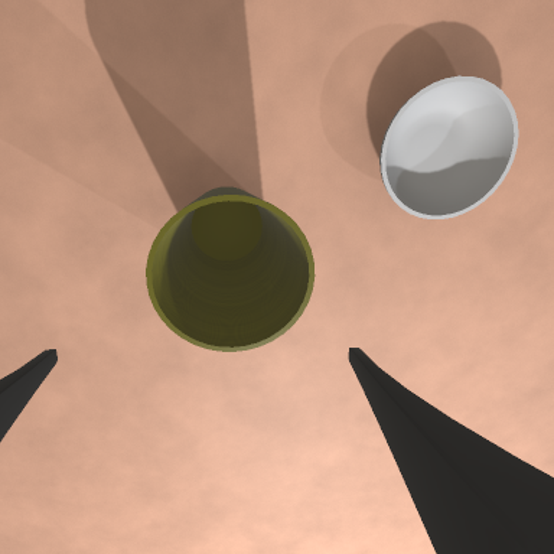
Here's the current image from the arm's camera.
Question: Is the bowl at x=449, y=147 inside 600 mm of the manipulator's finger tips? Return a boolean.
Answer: true

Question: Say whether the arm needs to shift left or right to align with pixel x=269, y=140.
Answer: For pixel x=269, y=140, it's right.

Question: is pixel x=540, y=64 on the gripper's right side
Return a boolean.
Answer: true

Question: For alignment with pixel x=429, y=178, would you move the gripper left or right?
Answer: Right, that's it.

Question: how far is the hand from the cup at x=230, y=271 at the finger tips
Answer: 0.181 m, roughly.

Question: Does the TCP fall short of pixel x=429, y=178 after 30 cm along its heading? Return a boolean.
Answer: false

